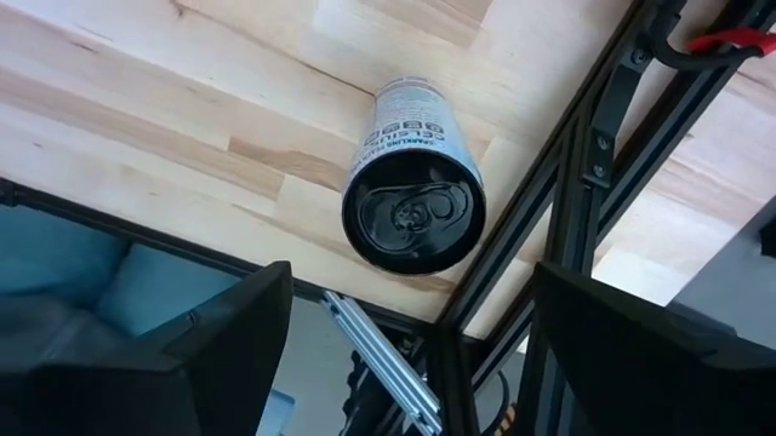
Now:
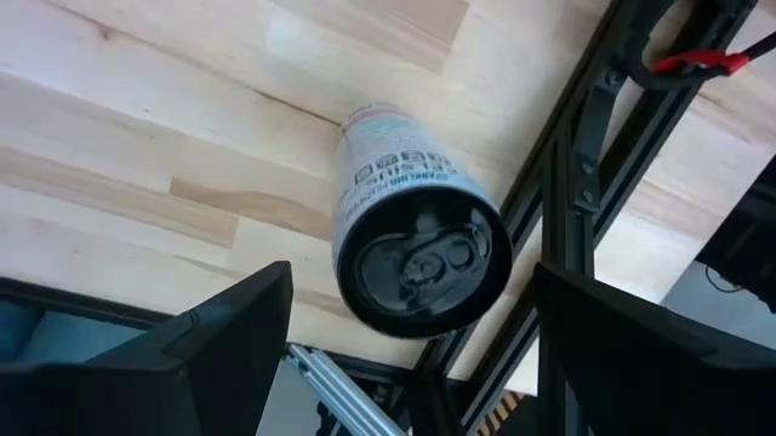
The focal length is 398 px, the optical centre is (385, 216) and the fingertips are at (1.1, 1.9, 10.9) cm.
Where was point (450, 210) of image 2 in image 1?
[434, 170]
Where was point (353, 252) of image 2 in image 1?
[354, 199]
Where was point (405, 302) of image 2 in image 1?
[397, 242]
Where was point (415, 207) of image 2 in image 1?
[404, 166]
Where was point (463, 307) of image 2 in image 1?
[448, 252]
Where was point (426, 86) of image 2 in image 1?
[455, 61]
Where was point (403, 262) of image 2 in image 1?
[395, 210]
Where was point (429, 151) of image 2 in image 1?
[428, 122]
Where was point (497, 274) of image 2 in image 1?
[474, 226]
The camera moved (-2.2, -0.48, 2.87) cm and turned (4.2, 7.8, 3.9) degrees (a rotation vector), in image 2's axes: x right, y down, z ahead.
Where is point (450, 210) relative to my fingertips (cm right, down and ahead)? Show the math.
Same point in image 1: (434, 170)
Lens distortion: small
Without the rotation = (434, 170) rotated by (-4.2, -7.8, -3.9) degrees = (377, 198)
Parallax in x = 377 - 450 = -73 px
Pixels from centre = 377 - 385 = -8 px
Depth = (focal length × move right - pixels from centre × move ahead) / parallax = (398 × (-2.2) - (-8) × 2.87) / (-73) = (-875.6 - (-22.96)) / (-73) = -852.64 / (-73) = 11.7 cm
Right of the camera = (x - centre x) × depth / focal length = (450 - 385) × 11.7 / 398 = 1.9 cm
Down from the camera = (y - centre y) × depth / focal length = (210 - 216) × 11.7 / 398 = -0.2 cm
From the fingertips = (right, down, depth) - fingertips = (1.9, -0.2, 11.7) - (1.1, 1.9, 10.9) = (0.8, -2.1, 0.8) cm
Between the fingers? maybe
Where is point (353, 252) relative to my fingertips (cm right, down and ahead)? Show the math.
Same point in image 1: (354, 199)
Lens distortion: small
Without the rotation = (354, 199) rotated by (-4.2, -7.8, -3.9) degrees = (298, 232)
Parallax in x = 298 - 353 = -55 px
Pixels from centre = 298 - 385 = -87 px
Depth = (focal length × move right - pixels from centre × move ahead) / parallax = (398 × (-2.2) - (-87) × 2.87) / (-55) = (-875.6 - (-249.69)) / (-55) = -625.91 / (-55) = 11.4 cm
Right of the camera = (x - centre x) × depth / focal length = (353 - 385) × 11.4 / 398 = -0.9 cm
Down from the camera = (y - centre y) × depth / focal length = (252 - 216) × 11.4 / 398 = 1.0 cm
From the fingertips = (right, down, depth) - fingertips = (-0.9, 1.0, 11.4) - (1.1, 1.9, 10.9) = (-2.0, -0.9, 0.5) cm
Between the fingers? maybe
